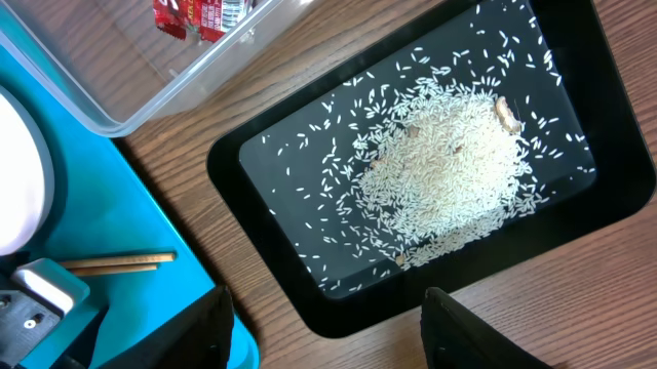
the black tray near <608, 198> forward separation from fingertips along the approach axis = 157 mm
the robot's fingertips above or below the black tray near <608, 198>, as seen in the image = below
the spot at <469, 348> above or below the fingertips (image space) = below
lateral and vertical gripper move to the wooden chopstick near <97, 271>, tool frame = left by 223 mm, down by 140 mm
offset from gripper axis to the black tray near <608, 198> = right by 218 mm, down by 45 mm
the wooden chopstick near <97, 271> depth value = 321 mm
